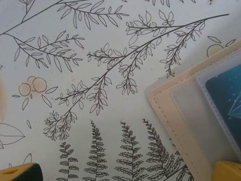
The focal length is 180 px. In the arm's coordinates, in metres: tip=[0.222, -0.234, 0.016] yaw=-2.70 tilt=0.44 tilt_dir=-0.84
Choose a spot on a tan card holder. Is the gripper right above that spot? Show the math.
Tan card holder: pixel (183, 131)
Where the gripper would land: (128, 164)
Error right in the image ≈ 0.031 m
Error up in the image ≈ 0.019 m
Image right, in the arm's axes = (cos(yaw), sin(yaw)) = (cos(-2.70), sin(-2.70)) = (-0.904, -0.427)
Image up, in the arm's axes = (-sin(yaw), cos(yaw)) = (0.427, -0.904)
Move = error right · image right + error up · image up = 0.031 · (-0.904, -0.427) + 0.019 · (0.427, -0.904) = (-0.020, -0.030) m
Goal = tip + move = (0.222, -0.234) + (-0.020, -0.030) = (0.202, -0.264) m
Distance to move = √((-0.020)² + (-0.030)²) = 0.036 m
Lined up (within 0.02 m)? 0.036 ≥ 0.02, so no
